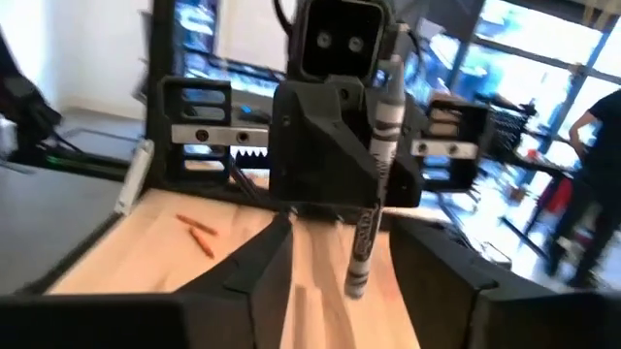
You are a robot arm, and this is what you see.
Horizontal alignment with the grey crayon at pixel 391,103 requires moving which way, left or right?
right
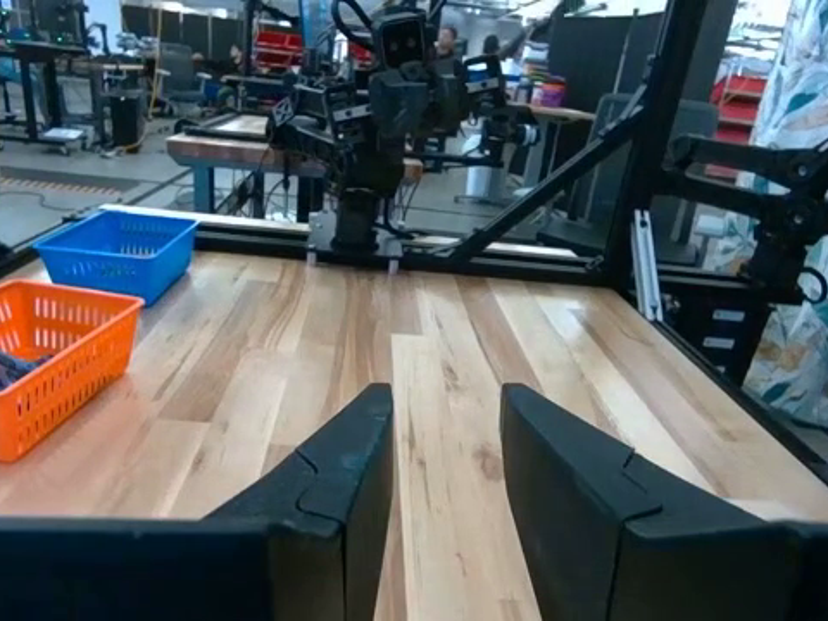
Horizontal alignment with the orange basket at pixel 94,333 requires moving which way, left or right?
left
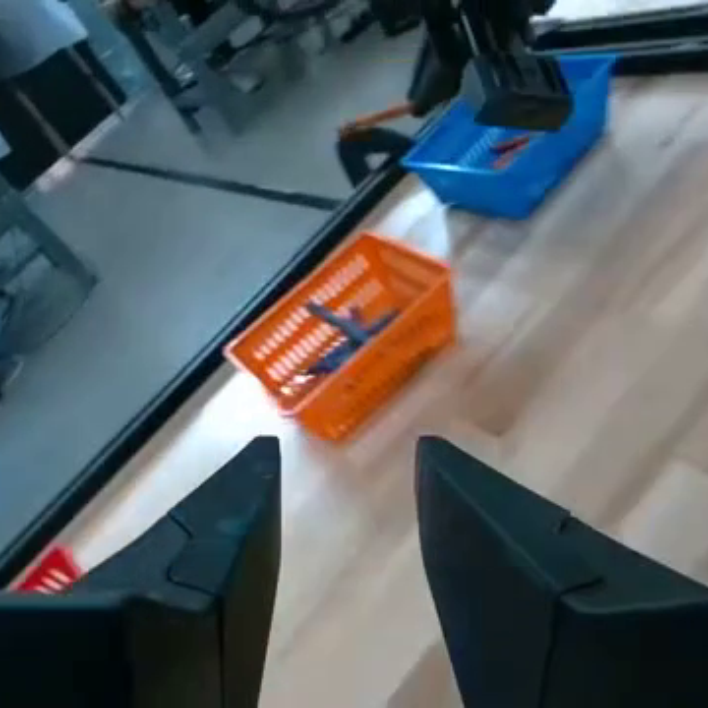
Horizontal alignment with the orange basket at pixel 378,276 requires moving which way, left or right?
right
